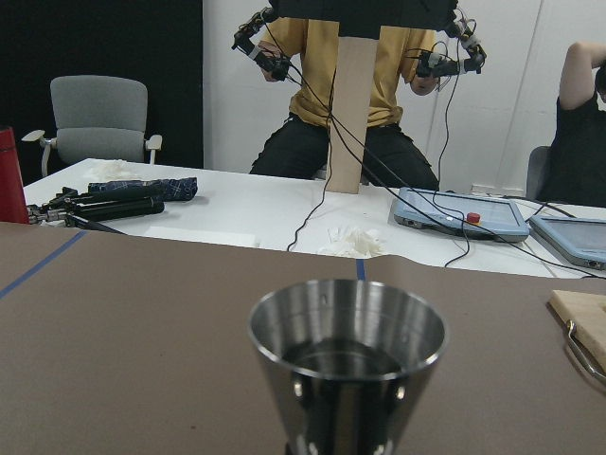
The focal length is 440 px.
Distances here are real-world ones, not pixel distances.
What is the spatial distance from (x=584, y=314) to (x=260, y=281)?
0.379 m

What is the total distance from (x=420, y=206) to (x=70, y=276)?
78.8 cm

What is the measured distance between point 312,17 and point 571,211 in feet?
2.765

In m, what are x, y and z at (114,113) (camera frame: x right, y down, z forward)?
(-0.929, -0.572, 2.159)

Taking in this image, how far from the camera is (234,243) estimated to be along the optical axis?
85.0cm

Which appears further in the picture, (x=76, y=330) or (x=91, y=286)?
(x=91, y=286)

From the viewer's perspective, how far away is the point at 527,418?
0.375 metres

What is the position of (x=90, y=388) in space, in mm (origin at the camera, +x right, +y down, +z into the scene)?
(-179, 133, 370)

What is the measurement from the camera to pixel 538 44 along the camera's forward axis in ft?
7.259

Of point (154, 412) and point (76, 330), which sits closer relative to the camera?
point (154, 412)

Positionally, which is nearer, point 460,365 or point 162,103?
point 460,365

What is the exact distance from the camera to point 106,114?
2151mm

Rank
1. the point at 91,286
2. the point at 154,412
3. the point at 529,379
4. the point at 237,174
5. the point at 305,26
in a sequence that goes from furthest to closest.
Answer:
the point at 305,26 > the point at 237,174 > the point at 91,286 > the point at 529,379 > the point at 154,412

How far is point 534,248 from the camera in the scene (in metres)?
0.960

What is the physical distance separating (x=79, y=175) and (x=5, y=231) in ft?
1.838

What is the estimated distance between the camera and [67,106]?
209.8cm

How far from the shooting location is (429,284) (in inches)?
22.52

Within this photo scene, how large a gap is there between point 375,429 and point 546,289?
1.592 feet

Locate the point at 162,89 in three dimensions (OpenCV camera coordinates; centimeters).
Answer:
(-70.3, -70.0, 219.5)

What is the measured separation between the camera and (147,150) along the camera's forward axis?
2113 millimetres

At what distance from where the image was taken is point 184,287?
0.521 m

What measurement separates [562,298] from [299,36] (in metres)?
1.303

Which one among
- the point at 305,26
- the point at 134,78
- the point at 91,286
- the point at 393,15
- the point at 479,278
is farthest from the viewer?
the point at 134,78
